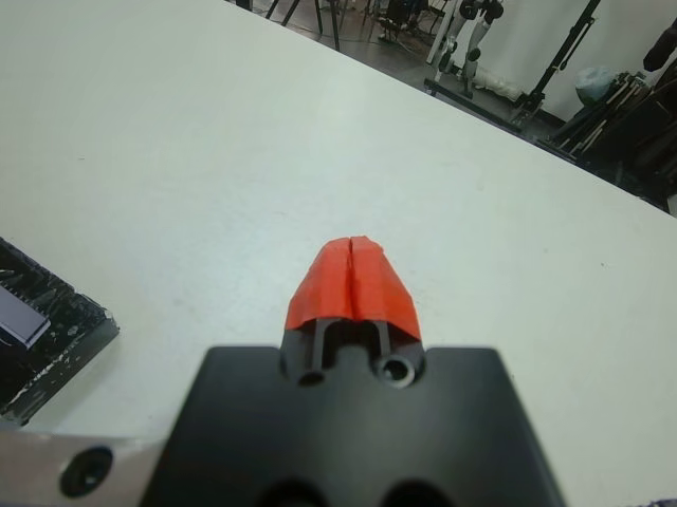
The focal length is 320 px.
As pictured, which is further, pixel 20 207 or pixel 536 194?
pixel 536 194

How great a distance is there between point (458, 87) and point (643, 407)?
324.9 cm

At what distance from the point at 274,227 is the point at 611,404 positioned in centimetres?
26.3

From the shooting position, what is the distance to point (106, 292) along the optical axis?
17.1 cm

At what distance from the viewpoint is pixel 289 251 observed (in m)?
0.22

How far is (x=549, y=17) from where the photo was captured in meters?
2.48

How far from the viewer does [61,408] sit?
0.13 metres

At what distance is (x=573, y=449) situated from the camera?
18.1 cm

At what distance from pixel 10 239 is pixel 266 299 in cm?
14.9

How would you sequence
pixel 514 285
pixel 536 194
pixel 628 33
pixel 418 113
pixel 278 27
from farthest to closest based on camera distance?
pixel 628 33 > pixel 278 27 > pixel 418 113 > pixel 536 194 > pixel 514 285

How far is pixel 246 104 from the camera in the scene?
0.34 metres

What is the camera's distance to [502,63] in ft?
9.25

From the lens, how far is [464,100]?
2550 mm

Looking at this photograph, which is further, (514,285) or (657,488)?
(514,285)

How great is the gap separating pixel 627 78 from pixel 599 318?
9.524 feet

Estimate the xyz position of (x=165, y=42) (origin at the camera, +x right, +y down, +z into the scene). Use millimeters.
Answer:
(-228, -287, 387)

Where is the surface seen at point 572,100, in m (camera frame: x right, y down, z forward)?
(1.944, -1.496, 2.701)

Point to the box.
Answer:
(41, 317)
